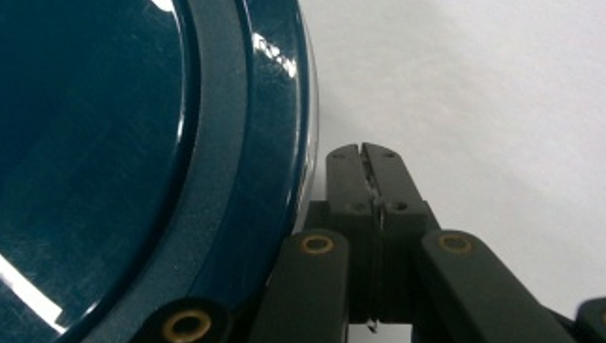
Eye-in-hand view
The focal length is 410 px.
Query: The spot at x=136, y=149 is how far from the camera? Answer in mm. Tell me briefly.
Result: I'd estimate 80 millimeters.
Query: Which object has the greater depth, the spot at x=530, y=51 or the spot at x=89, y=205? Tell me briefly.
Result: I think the spot at x=530, y=51.
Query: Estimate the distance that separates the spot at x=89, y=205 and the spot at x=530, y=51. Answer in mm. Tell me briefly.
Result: Roughly 138 millimeters in a straight line.
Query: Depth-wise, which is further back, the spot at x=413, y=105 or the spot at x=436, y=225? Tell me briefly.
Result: The spot at x=413, y=105, by depth.
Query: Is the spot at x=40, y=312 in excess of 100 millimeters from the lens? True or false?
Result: false
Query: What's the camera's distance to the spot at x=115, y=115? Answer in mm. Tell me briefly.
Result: 81 millimeters or so.
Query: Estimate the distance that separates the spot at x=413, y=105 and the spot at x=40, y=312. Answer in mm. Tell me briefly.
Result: It comes to 114 millimeters.
